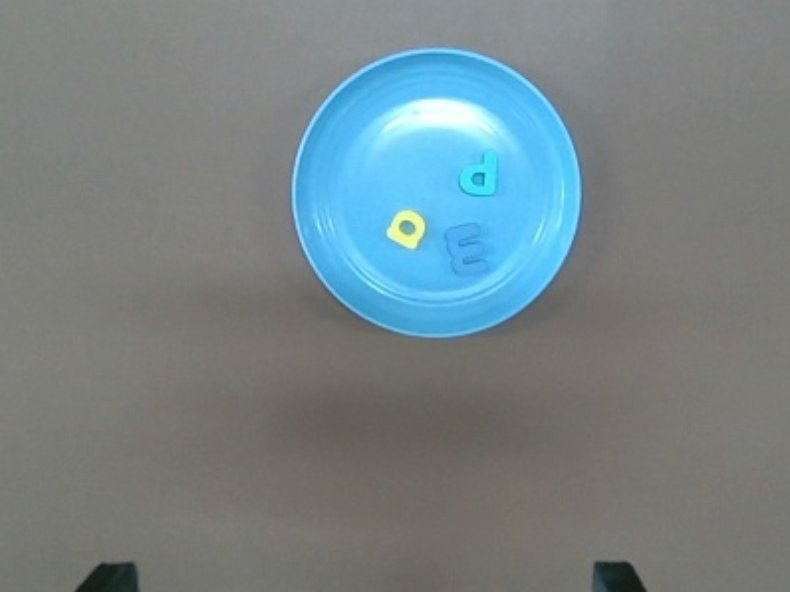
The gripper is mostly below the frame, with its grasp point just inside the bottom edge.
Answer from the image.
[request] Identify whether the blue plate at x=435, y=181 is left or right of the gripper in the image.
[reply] Right, as far as I can tell.
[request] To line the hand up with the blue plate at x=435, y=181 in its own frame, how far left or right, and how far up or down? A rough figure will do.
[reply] It's 0.02 meters to the right and 0.10 meters up in the gripper's frame.
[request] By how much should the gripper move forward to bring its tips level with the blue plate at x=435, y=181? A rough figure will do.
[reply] 0.39 meters more.
